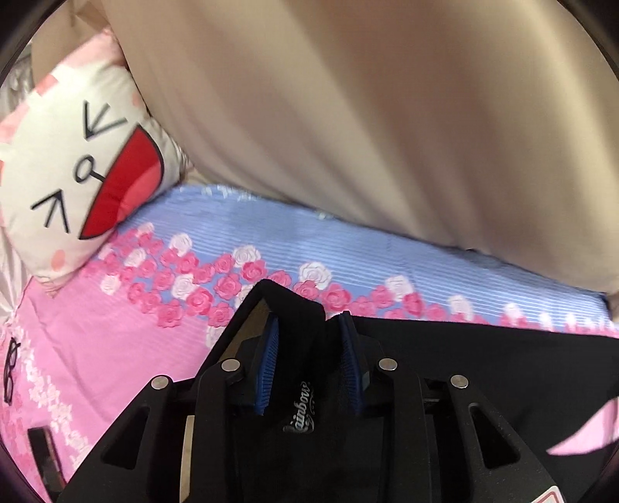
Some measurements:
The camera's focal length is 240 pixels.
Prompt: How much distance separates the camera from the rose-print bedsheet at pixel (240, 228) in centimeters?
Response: 32.0 centimeters.

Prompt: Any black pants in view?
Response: Yes.

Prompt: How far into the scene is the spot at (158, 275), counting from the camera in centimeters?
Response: 25.7 centimeters.

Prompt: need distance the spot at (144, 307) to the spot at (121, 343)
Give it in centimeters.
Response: 5.3 centimeters.

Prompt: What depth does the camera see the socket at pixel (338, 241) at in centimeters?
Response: The camera can't see the socket from here.

